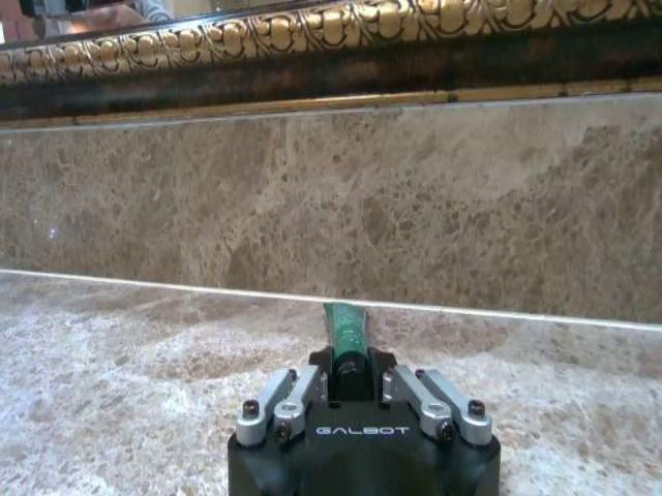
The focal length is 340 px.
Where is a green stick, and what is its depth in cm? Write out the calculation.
Location: (345, 329)
Endpoints: (329, 331), (366, 326)
Span in the image = sqrt((366 - 329)^2 + (331 - 326)^2) = 37 px
Physical span ≈ 2.6 cm
Depth = focal length * physical span / span in the image = 340 * 2.6 / 37 = 23.9 cm
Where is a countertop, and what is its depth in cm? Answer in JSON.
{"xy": [124, 371], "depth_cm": 24.5}
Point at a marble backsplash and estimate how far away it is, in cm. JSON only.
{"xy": [331, 206], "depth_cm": 28.1}
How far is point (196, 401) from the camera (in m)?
0.218
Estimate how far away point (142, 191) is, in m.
0.325
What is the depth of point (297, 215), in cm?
29.1
